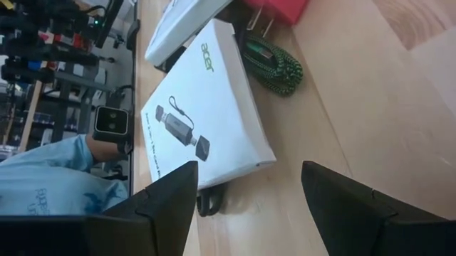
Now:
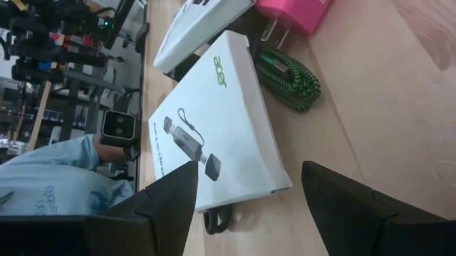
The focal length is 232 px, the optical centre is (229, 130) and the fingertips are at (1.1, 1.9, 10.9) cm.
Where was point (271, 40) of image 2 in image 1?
[257, 29]
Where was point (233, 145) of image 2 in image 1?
[221, 127]
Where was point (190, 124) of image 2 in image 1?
[181, 109]
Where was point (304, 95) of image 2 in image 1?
[288, 79]
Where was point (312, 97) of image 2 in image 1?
[295, 80]
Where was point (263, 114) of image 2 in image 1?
[249, 96]
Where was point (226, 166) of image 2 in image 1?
[215, 145]
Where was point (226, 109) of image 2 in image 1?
[213, 93]
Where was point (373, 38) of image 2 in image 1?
[350, 25]
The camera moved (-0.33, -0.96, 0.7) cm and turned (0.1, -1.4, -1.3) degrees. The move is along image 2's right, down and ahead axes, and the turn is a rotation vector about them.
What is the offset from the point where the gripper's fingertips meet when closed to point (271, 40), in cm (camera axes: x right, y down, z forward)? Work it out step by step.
In image 1: (257, 29)
Lens distortion: small
With the camera's turn undone = (257, 29) rotated by (-0.1, 1.4, 1.3) degrees = (265, 30)
Parallax in y = 30 - 40 = -10 px
Pixels from centre = 30 - 130 = -100 px
Depth = (focal length * move down - pixels from centre * move ahead) / parallax = (232 * (-0.96) - (-100) * 0.7) / (-10) = (-222.72 - (-70)) / (-10) = -152.72 / (-10) = 15.3 cm
Right of the camera = (x - centre x) * depth / focal length = (271 - 229) * 15.3 / 232 = 2.8 cm
Down from the camera = (y - centre y) * depth / focal length = (40 - 130) * 15.3 / 232 = -5.9 cm
Offset = (right, down, depth) - fingertips = (2.8, -5.9, 15.3) - (1.1, 1.9, 10.9) = (1.7, -7.8, 4.4) cm
Would closing now pinch that exact spot? no
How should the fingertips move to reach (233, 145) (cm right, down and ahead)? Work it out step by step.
In image 1: (221, 127)
Lens distortion: small
With the camera's turn undone = (221, 127) rotated by (-0.1, 1.4, 1.3) degrees = (227, 127)
Parallax in y = 127 - 145 = -18 px
Pixels from centre = 127 - 130 = -3 px
Depth = (focal length * move down - pixels from centre * move ahead) / parallax = (232 * (-0.96) - (-3) * 0.7) / (-18) = (-222.72 - (-2.1)) / (-18) = -220.62 / (-18) = 12.3 cm
Right of the camera = (x - centre x) * depth / focal length = (233 - 229) * 12.3 / 232 = 0.2 cm
Down from the camera = (y - centre y) * depth / focal length = (145 - 130) * 12.3 / 232 = 0.8 cm
Offset = (right, down, depth) - fingertips = (0.2, 0.8, 12.3) - (1.1, 1.9, 10.9) = (-0.9, -1.1, 1.4) cm
Would closing now pinch that exact spot? no
